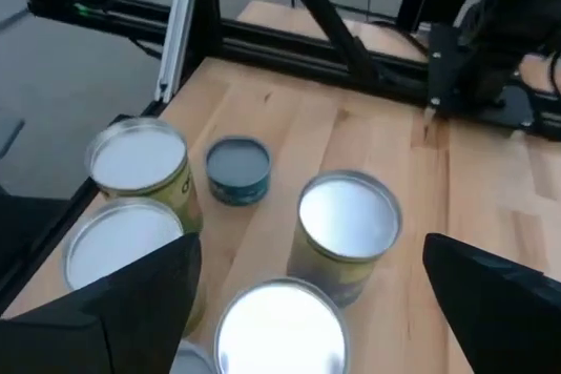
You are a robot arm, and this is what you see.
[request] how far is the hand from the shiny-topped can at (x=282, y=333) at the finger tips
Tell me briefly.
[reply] The gap from the gripper tips to the shiny-topped can at (x=282, y=333) is around 8.6 centimetres.
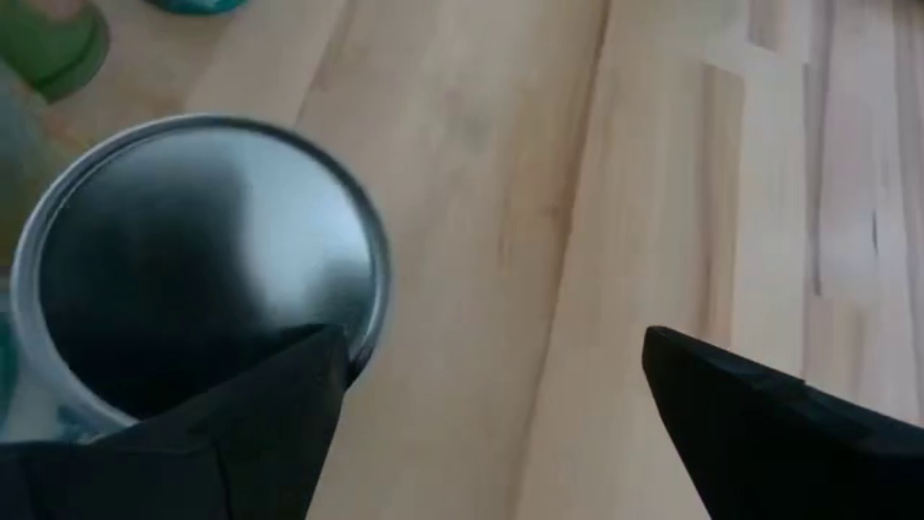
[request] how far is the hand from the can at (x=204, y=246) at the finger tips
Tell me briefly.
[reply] The gap from the gripper tips to the can at (x=204, y=246) is around 7.1 centimetres.
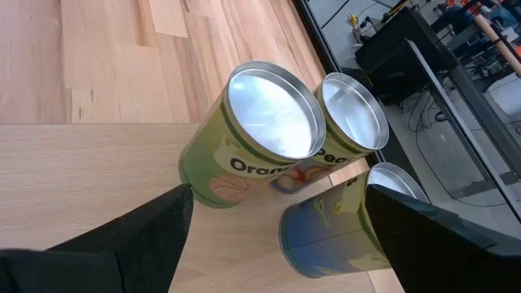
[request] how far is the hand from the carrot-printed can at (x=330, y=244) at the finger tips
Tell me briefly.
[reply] The gap from the gripper tips to the carrot-printed can at (x=330, y=244) is around 9.6 centimetres.
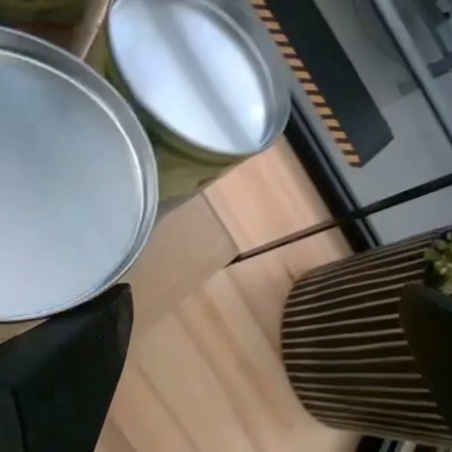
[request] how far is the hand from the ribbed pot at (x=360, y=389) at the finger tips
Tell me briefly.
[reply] The gap from the gripper tips to the ribbed pot at (x=360, y=389) is around 17.3 centimetres.
